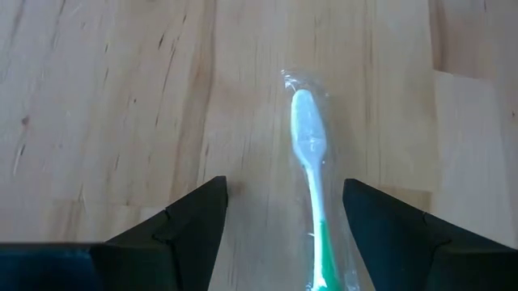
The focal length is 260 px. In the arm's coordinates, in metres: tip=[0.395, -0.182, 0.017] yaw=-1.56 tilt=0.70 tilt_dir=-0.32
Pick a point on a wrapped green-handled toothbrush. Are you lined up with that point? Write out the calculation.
Wrapped green-handled toothbrush: at (312, 190)
Where the gripper would land if lowered straight down: (282, 194)
Gap right in the image ≈ 0.012 m
Gap up in the image ≈ 0.001 m
Image right, in the arm's axes = (cos(yaw), sin(yaw)) = (cos(-1.56), sin(-1.56)) = (0.011, -1.000)
Image up, in the arm's axes = (-sin(yaw), cos(yaw)) = (1.000, 0.011)
Move = gap right × image right + gap up × image up = 0.012 × (0.011, -1.000) + 0.001 × (1.000, 0.011) = (0.001, -0.012) m
New position = tip + move = (0.395, -0.182) + (0.001, -0.012) = (0.396, -0.194) m
Distance to move = √(0.001² + (-0.012)²) = 0.012 m
Lined up (within 0.02 m)? 0.012 < 0.02, so yes
